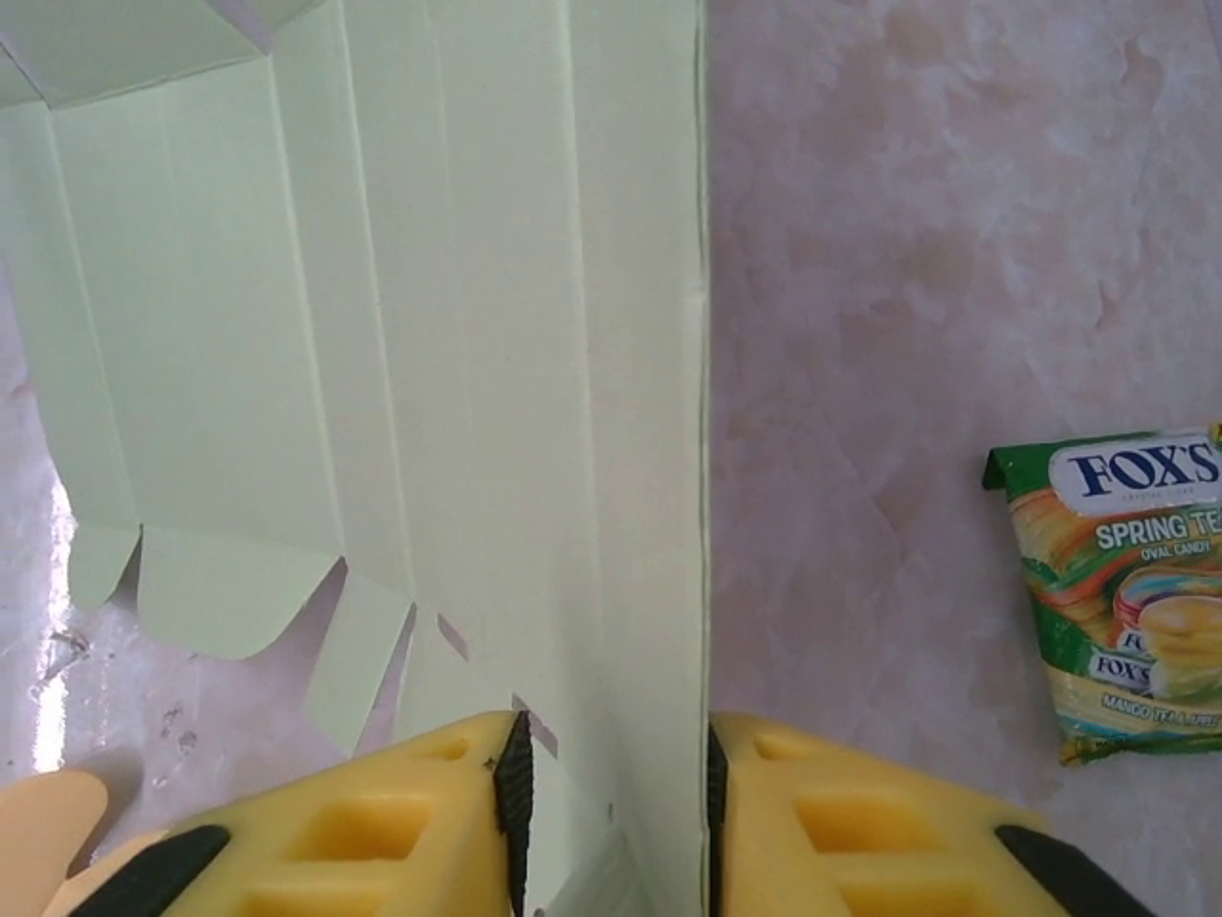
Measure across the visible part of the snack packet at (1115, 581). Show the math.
Real span ≈ 13.9 cm
Opposite edges: (1100, 439), (1134, 750)
Span in pixels = √((1134 - 1100)² + (750 - 439)²) = 313 px
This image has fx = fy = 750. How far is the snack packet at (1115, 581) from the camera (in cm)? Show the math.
Distance from the camera = focal length · real span / span in pixels = 750 · 13.9 / 313 = 33.3 cm
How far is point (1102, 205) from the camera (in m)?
0.404
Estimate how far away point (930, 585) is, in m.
0.345
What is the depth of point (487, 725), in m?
0.085
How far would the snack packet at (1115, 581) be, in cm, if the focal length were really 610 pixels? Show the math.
Distance from the camera = focal length · real span / span in pixels = 610 · 13.9 / 313 = 27.1 cm
